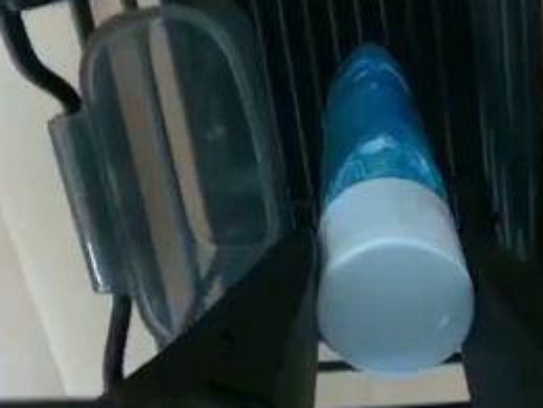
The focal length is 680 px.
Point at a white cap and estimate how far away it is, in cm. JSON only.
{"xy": [394, 282], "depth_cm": 8.8}
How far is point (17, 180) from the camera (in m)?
0.220
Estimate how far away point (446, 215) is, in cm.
10.0
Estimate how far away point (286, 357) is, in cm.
6.7
